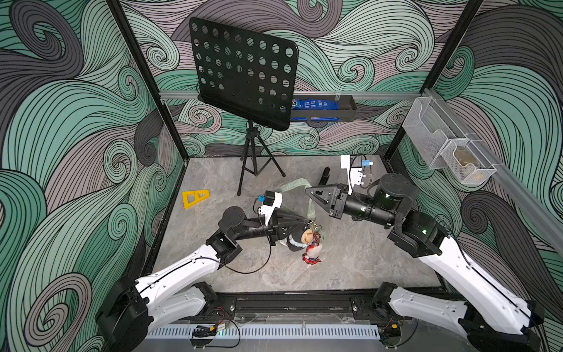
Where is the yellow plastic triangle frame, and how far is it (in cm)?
(192, 198), 103.7 cm
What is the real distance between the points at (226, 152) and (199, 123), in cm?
22.4
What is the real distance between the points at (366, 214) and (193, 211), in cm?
80.1
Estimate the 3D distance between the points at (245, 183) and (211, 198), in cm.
18.5
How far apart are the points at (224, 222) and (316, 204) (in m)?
0.59
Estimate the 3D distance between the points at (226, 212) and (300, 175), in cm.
65.7
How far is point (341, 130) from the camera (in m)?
1.14
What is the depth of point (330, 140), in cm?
119.7
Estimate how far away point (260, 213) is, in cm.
58.9
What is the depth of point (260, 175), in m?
1.14
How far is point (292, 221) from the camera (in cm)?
59.7
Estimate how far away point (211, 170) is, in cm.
117.1
